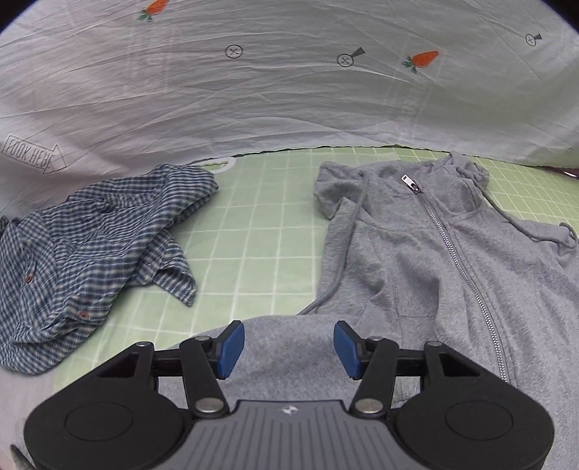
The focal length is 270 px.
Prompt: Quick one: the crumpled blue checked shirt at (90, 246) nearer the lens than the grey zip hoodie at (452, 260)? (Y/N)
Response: N

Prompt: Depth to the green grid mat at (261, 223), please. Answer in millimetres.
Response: 326 mm

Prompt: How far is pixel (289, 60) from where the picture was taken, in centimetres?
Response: 36.0 cm

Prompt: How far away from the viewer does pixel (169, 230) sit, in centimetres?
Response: 33.7 cm

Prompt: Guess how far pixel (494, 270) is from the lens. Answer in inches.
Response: 8.8 in

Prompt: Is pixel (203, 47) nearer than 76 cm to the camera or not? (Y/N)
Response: Y

